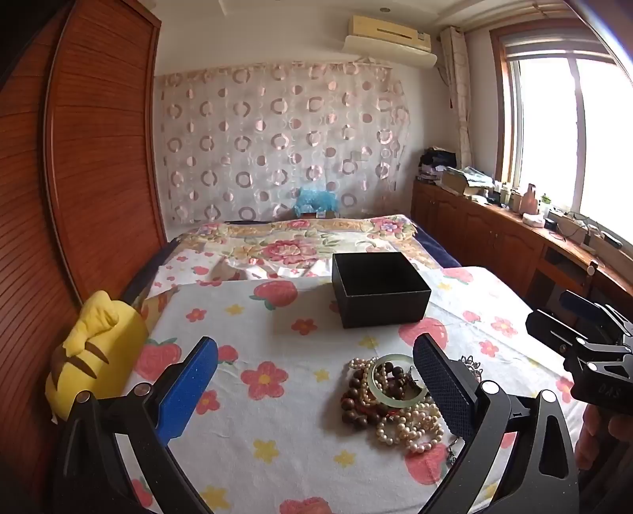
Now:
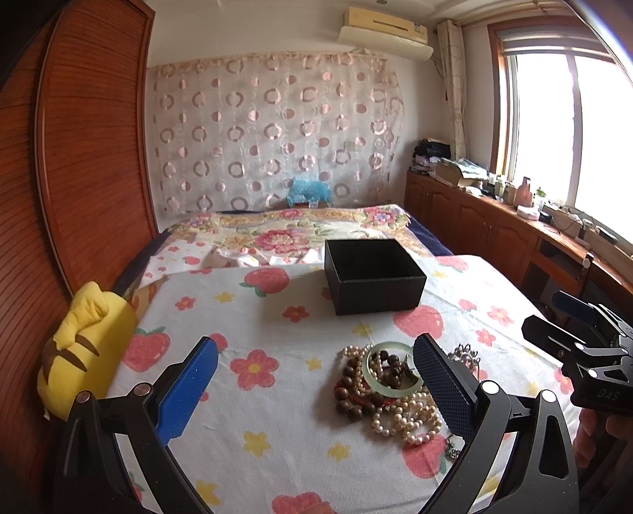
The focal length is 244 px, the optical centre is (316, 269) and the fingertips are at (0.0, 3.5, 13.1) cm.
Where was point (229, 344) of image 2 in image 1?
[240, 356]
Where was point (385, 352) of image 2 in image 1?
[390, 364]
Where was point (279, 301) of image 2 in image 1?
[287, 314]
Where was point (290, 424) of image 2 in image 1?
[299, 433]
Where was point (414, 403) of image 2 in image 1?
[417, 413]
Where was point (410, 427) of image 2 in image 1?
[412, 436]
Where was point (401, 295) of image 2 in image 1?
[406, 308]
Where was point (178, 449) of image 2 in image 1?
[187, 454]
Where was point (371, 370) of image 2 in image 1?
[377, 382]
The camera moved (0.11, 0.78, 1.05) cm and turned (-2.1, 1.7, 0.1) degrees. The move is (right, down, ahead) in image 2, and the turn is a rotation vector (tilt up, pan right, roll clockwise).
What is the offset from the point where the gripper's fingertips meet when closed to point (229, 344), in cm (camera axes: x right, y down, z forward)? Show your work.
Same point in image 1: (240, 356)
Lens distortion: small
Corrected for the turn = (240, 356) rotated by (2.1, -1.7, -0.1) degrees = (233, 347)
Parallax in x = 233 - 229 = 4 px, too small to triangulate
Depth by eye ~ 27.8 cm
Right of the camera ~ -10.7 cm
Down from the camera ~ 9.4 cm
From the fingertips = (right, down, depth) - fingertips = (-10.7, 9.4, 27.8) - (0.0, 3.5, 13.1) = (-10.7, 5.9, 14.7) cm
Is that point where the fingertips would close? no
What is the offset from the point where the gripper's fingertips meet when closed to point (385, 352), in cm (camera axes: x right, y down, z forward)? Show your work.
Same point in image 1: (390, 364)
Lens distortion: small
Corrected for the turn = (390, 364) rotated by (2.1, -1.7, -0.1) degrees = (381, 353)
Parallax in x = 381 - 385 = -4 px, too small to triangulate
Depth by eye ~ 25.9 cm
Right of the camera ~ 7.9 cm
Down from the camera ~ 9.5 cm
From the fingertips = (right, down, depth) - fingertips = (7.9, 9.5, 25.9) - (0.0, 3.5, 13.1) = (7.9, 6.0, 12.8) cm
Is that point where the fingertips would close? no
